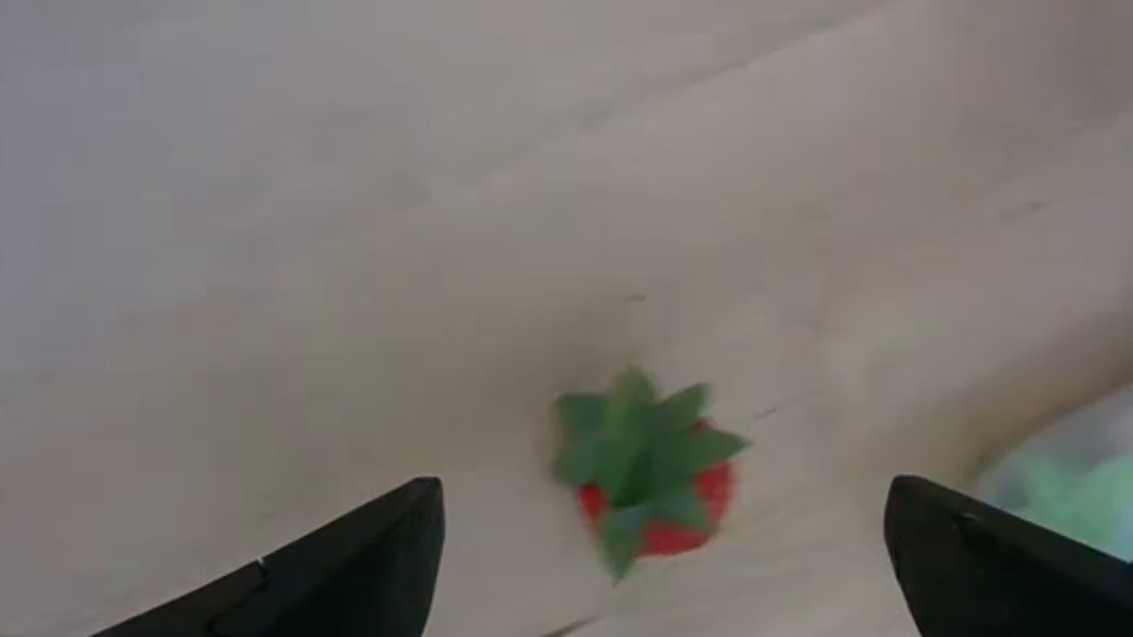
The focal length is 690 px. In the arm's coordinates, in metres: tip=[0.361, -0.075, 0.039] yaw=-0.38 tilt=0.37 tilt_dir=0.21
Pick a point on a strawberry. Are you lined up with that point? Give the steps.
Strawberry: pixel (646, 475)
Where the gripper would land: (574, 449)
Gap right in the picture ~ 0.013 m
Gap up in the picture ~ -0.005 m
Picture right, in the arm's axes = (cos(yaw), sin(yaw)) = (cos(-0.38), sin(-0.38)) = (0.929, -0.371)
Picture up, in the arm's axes = (-sin(yaw), cos(yaw)) = (0.371, 0.929)
Move = gap right * picture right + gap up * picture up = 0.013 * (0.929, -0.371) + (-0.005) * (0.371, 0.929) = (0.010, -0.009) m
Goal = tip + move = (0.361, -0.075) + (0.010, -0.009) = (0.371, -0.084) m
Length of the move = sqrt(0.010**2 + (-0.009)**2) = 0.013 m
Lined up (within 0.02 m)? 0.013 < 0.02, so yes
